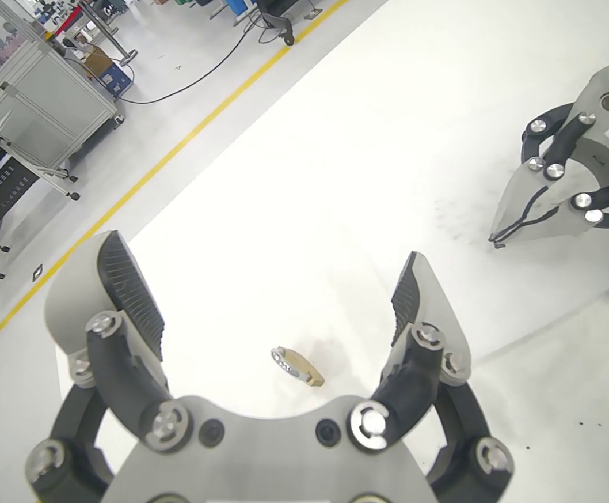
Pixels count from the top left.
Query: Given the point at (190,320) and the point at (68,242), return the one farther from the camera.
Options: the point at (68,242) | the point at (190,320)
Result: the point at (68,242)
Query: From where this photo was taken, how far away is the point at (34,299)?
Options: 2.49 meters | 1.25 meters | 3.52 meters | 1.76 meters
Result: 1.76 meters
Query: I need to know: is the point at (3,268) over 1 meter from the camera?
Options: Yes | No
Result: Yes
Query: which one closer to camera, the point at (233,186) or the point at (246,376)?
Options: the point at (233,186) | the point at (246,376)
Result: the point at (246,376)
